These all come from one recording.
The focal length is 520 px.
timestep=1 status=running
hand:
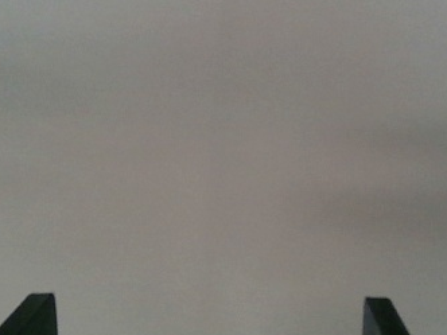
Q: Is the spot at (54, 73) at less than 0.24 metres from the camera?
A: no
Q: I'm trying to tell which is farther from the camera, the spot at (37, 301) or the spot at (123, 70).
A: the spot at (123, 70)
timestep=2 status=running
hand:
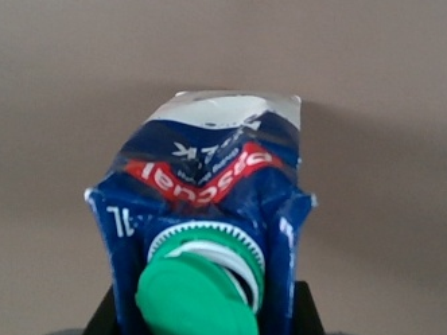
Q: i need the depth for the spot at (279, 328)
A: 0.136 metres
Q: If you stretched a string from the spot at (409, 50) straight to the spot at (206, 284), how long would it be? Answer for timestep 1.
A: 0.364 metres
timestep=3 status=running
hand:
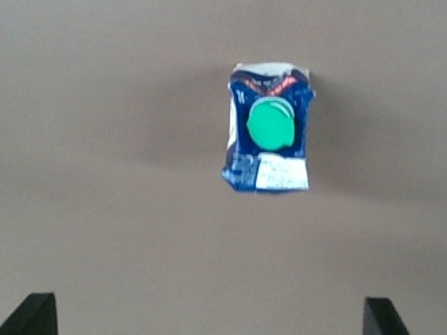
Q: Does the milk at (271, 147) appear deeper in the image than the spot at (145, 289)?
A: no
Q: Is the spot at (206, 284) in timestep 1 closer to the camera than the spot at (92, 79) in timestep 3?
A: no
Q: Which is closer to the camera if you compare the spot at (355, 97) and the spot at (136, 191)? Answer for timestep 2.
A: the spot at (136, 191)
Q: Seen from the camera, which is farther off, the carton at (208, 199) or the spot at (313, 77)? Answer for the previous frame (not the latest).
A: the spot at (313, 77)
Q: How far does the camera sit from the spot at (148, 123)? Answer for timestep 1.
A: 0.589 metres
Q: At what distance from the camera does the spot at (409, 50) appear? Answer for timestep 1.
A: 0.543 metres
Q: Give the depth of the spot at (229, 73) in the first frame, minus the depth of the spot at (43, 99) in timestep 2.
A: 0.192 metres
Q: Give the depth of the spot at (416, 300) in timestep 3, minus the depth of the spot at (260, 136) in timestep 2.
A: 0.409 metres
